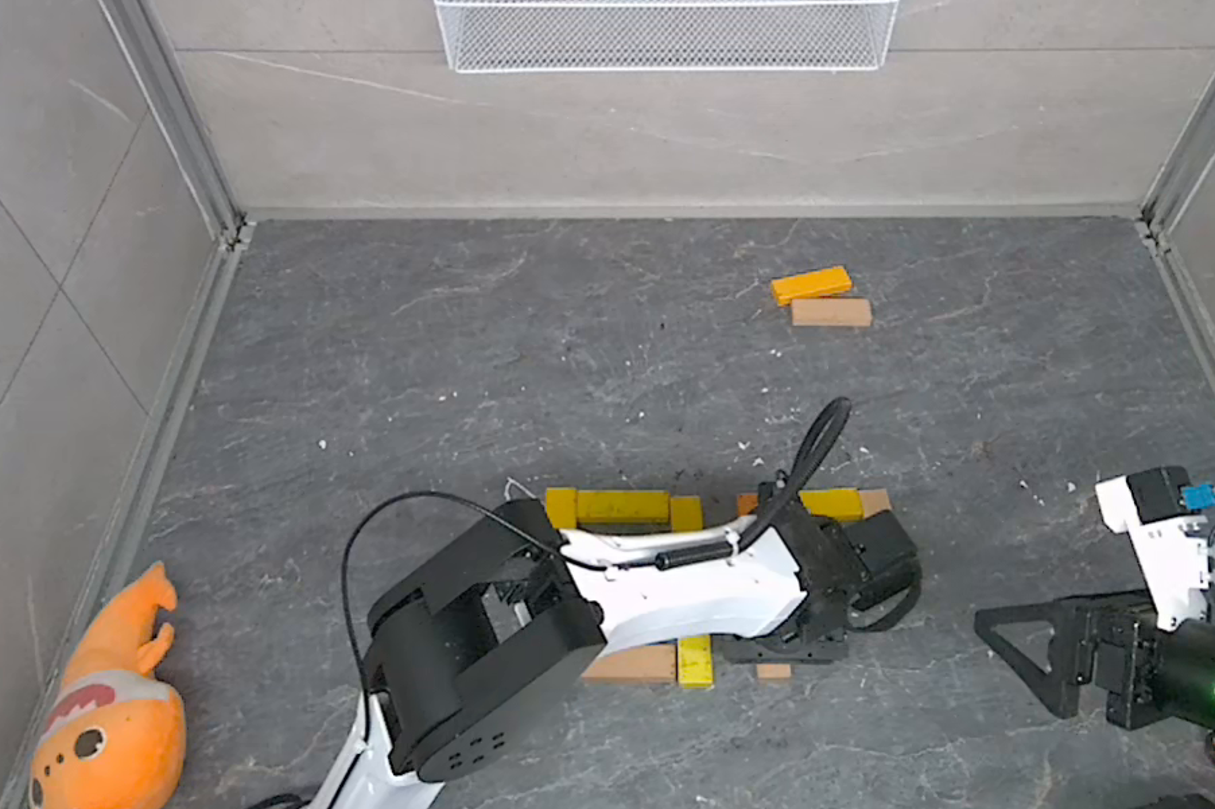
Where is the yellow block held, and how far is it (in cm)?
(594, 508), 96.2 cm
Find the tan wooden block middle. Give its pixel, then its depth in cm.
(812, 312), 112.2 cm
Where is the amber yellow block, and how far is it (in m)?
(834, 280), 1.162 m
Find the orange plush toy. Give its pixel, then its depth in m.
(111, 749), 0.740 m
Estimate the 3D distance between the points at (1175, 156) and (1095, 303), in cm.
21.9
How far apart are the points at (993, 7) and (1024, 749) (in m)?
0.728
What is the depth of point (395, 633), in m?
0.521
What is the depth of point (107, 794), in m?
0.736
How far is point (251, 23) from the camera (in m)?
1.054
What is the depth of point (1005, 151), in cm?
119.5
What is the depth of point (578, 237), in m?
1.214
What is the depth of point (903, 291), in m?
1.161
